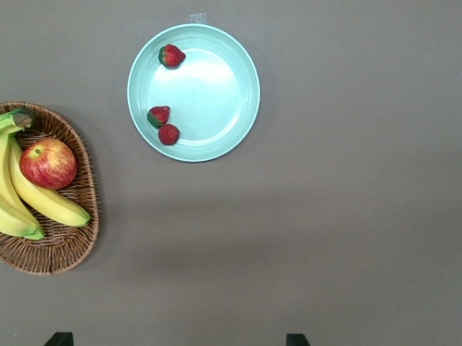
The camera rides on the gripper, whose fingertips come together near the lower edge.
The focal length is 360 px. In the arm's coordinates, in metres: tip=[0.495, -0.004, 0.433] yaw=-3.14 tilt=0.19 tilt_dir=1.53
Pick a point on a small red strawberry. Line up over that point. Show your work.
Small red strawberry: at (170, 55)
Going straight down, the gripper lands at: (199, 169)
Gap right in the image ~ -0.037 m
Gap up in the image ~ 0.170 m
Image right, in the arm's axes = (cos(yaw), sin(yaw)) = (cos(-3.14), sin(-3.14)) = (-1.000, -0.002)
Image up, in the arm's axes = (-sin(yaw), cos(yaw)) = (0.002, -1.000)
Move = gap right * image right + gap up * image up = -0.037 * (-1.000, -0.002) + 0.170 * (0.002, -1.000) = (0.037, -0.170) m
New position = tip + move = (0.495, -0.004) + (0.037, -0.170) = (0.532, -0.174) m
Length of the move = sqrt(0.037**2 + (-0.170)**2) = 0.174 m
Already lined up (within 0.02 m)? 0.174 >= 0.02, so no
